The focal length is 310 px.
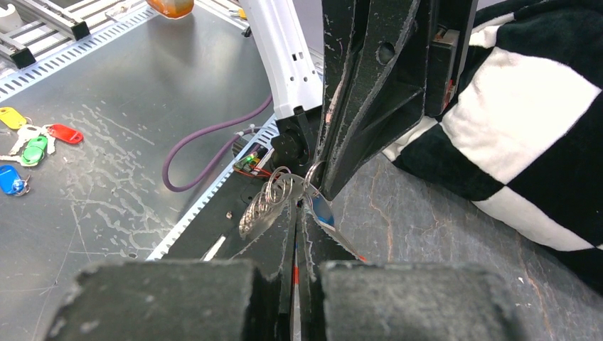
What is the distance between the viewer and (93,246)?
0.387 meters

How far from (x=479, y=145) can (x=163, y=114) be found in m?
0.501

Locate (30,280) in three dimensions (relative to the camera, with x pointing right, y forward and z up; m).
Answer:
(-0.313, 0.354, -0.126)

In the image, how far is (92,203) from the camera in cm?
41.5

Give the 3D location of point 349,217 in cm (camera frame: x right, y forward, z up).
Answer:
(8.0, 49.7, -7.5)

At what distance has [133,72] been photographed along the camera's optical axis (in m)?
0.549

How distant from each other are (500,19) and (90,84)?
64.2cm

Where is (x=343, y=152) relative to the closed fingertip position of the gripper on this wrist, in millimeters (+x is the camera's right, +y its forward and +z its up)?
(24, 9, 27)

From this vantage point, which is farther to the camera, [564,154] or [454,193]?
[454,193]

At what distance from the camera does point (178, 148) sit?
475mm

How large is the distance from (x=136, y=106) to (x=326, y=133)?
1.521ft

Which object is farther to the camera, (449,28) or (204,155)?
(204,155)

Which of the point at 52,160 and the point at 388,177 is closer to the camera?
the point at 52,160

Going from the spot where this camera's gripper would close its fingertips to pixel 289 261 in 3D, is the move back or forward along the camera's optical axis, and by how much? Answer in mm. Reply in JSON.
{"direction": "back", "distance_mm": 71}

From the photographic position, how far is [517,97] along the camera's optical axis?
0.413 m

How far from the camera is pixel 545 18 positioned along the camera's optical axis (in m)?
0.395

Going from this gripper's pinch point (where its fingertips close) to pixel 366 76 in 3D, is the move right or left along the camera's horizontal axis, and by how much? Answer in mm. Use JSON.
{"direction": "right", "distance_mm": 33}

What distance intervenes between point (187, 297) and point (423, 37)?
153 millimetres

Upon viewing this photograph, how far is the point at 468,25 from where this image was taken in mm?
147

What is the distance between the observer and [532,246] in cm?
54.9

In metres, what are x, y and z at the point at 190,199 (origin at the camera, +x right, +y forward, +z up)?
(-0.160, 0.449, -0.042)

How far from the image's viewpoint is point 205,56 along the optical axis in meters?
0.612

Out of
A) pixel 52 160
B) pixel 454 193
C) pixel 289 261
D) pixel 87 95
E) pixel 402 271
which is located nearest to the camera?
pixel 402 271

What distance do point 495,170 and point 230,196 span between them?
0.392 metres

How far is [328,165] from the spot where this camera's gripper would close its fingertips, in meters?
0.029

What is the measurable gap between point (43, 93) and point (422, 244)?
2.155 feet

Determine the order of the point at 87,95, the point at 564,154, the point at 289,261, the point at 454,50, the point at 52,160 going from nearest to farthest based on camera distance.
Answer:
the point at 289,261 → the point at 454,50 → the point at 564,154 → the point at 52,160 → the point at 87,95
